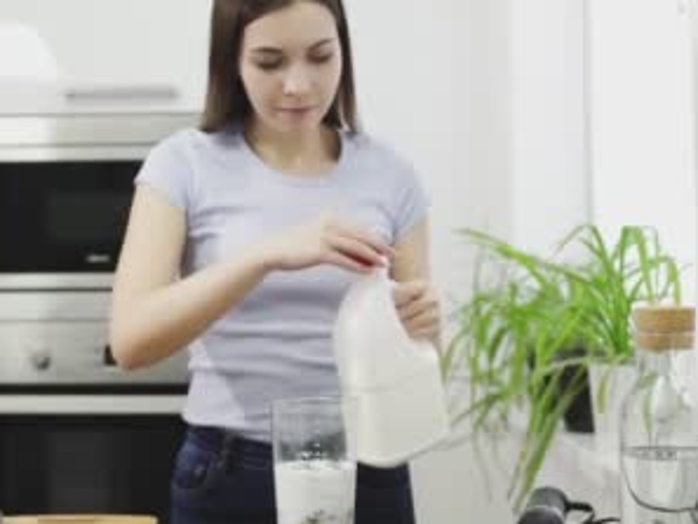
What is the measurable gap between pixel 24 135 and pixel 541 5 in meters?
1.17

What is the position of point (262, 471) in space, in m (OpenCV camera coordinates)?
(-0.11, 0.26, 1.68)

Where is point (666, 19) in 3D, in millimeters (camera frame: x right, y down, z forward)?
(615, -471, 2708)

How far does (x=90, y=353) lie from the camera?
2891 mm

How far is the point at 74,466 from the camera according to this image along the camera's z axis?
9.13 ft

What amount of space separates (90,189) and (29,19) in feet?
1.23

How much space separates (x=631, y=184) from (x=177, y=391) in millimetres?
1027

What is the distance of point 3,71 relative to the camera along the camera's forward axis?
281 centimetres

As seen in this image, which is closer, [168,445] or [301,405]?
[301,405]

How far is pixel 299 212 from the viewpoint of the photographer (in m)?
1.70

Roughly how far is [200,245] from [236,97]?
0.64ft

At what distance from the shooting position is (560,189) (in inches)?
120

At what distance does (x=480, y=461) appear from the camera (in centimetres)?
314

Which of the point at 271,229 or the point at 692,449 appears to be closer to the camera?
the point at 692,449

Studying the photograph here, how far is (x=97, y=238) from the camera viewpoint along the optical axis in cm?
290

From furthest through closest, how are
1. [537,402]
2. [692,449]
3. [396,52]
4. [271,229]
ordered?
[396,52]
[537,402]
[271,229]
[692,449]

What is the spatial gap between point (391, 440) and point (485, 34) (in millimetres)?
2031

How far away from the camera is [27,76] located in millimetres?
2813

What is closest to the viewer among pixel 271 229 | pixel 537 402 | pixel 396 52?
pixel 271 229

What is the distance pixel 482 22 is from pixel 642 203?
27.9 inches

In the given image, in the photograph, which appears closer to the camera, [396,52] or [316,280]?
[316,280]

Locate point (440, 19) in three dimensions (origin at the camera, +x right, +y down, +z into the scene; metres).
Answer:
(0.21, -0.57, 3.25)

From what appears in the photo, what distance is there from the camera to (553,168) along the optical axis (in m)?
3.05
